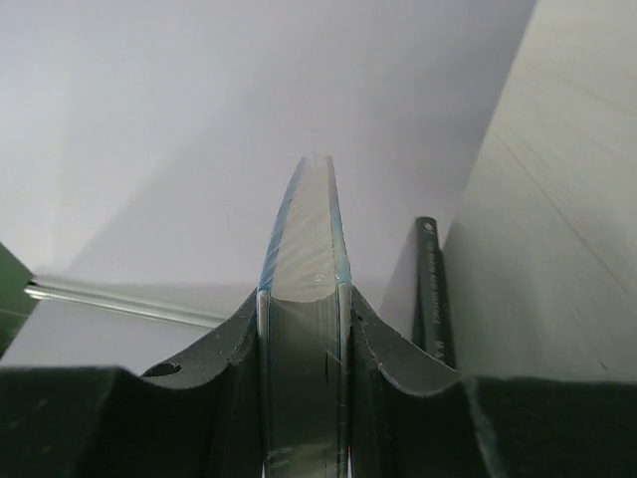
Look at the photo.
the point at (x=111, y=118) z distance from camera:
14.9 in
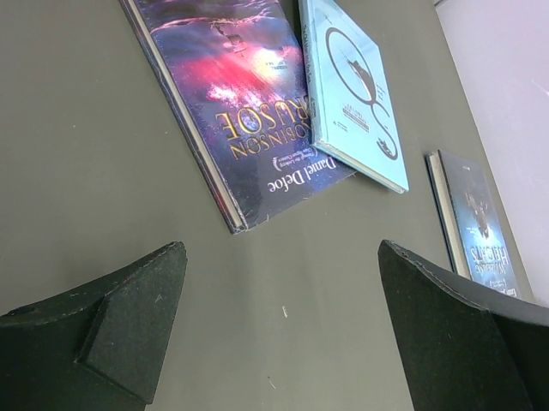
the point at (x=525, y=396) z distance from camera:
2.5 in
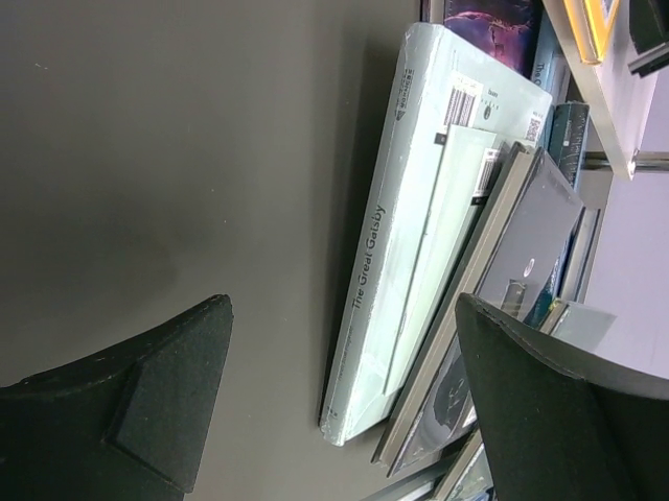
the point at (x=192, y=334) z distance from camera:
4.4 in
